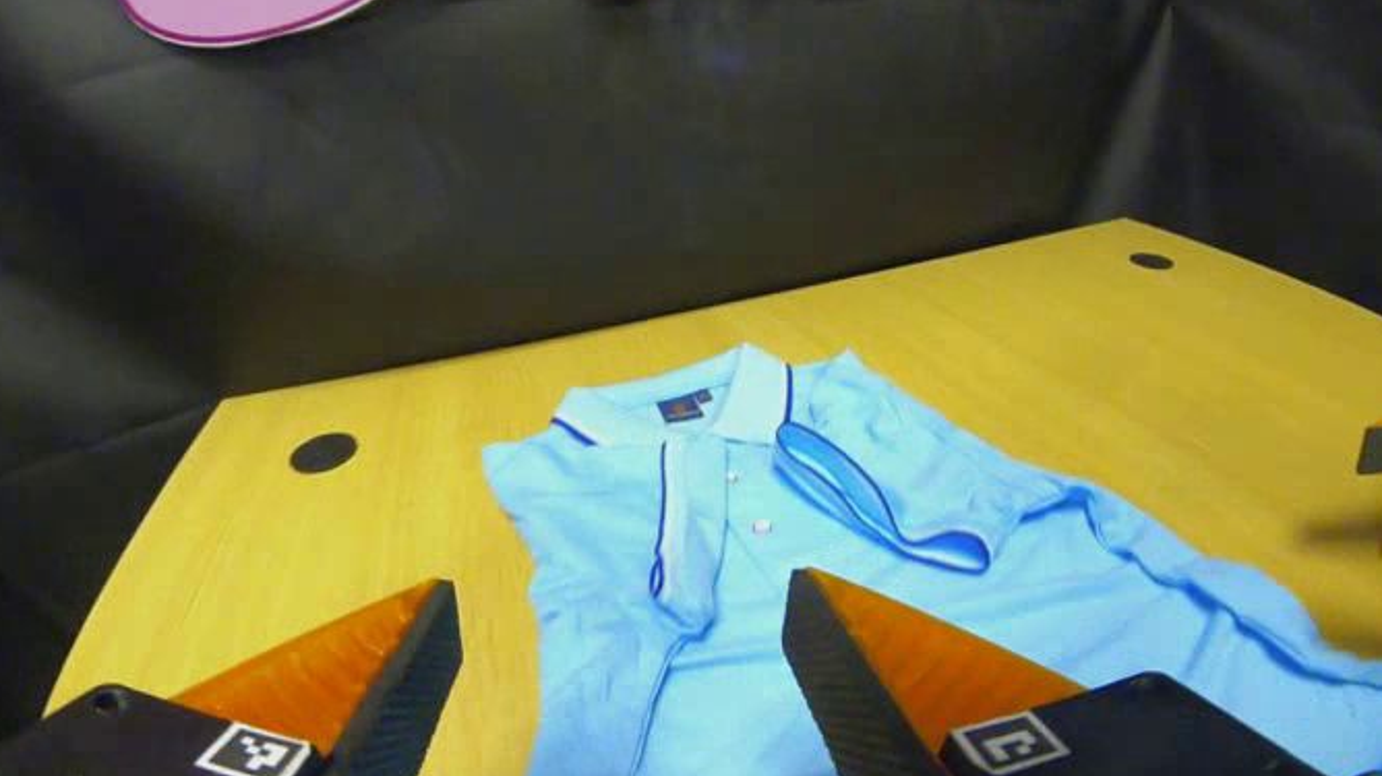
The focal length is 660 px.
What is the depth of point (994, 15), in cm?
53.1
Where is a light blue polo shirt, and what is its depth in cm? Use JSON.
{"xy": [886, 514], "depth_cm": 29.5}
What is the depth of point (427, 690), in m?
0.107
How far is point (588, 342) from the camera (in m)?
0.579
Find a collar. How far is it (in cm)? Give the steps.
Pixel: (609, 414)
Edges: (567, 394), (793, 394)
Size in pixels = 793 − 567 = 226 px
Real size ≈ 16.2 cm
Depth = focal length × real size / size in pixels = 660 × 16.2 / 226 = 47.3 cm
